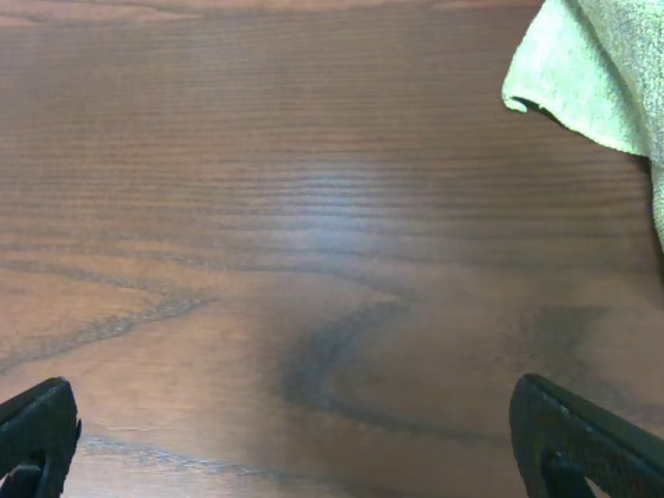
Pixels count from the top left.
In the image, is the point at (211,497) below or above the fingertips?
In the image, the point at (211,497) is below the fingertips.
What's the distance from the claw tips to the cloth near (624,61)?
The cloth is located 20.0cm from the end effector's fingertips.
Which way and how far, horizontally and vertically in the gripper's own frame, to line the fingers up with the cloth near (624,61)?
The alignment correction needed for the cloth near (624,61) in the gripper frame is 13.9cm to the right and 6.5cm up.
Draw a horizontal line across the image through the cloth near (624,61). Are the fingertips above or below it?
The fingertips appear below the cloth near (624,61) in the image.
